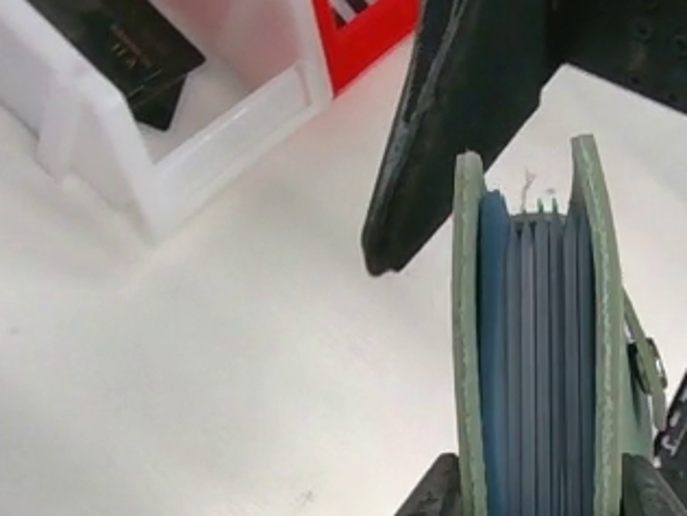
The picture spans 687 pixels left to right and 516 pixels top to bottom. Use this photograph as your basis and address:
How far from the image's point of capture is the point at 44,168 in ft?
1.49

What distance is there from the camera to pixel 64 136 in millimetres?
424

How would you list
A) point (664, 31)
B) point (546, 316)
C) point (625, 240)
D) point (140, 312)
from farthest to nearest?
point (625, 240)
point (140, 312)
point (664, 31)
point (546, 316)

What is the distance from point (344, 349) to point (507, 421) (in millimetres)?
351

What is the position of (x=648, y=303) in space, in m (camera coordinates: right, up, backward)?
(0.185, -0.026, -0.552)

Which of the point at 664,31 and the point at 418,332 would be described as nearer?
the point at 664,31

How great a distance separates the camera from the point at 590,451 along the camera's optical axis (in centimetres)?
11.3

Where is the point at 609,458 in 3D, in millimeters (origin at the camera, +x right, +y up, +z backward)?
(33, -25, -111)

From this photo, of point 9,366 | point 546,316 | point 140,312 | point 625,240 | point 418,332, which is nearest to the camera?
point 546,316

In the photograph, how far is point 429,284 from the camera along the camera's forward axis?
50.1 cm

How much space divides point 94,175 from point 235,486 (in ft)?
0.48

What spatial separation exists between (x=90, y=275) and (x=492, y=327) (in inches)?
13.51

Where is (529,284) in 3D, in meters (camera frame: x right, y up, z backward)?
(0.024, -0.003, -0.122)

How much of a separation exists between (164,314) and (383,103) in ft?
0.58

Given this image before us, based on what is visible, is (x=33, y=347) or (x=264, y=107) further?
(x=264, y=107)

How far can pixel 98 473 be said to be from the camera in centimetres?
40.5

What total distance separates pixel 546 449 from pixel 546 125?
0.49 meters

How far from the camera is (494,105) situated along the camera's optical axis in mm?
200

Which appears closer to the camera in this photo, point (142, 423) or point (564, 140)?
point (142, 423)

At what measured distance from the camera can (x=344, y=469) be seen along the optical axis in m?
0.44

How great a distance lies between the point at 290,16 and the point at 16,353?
0.19 meters

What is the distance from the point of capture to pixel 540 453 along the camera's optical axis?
0.12m

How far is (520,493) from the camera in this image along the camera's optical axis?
0.375 ft
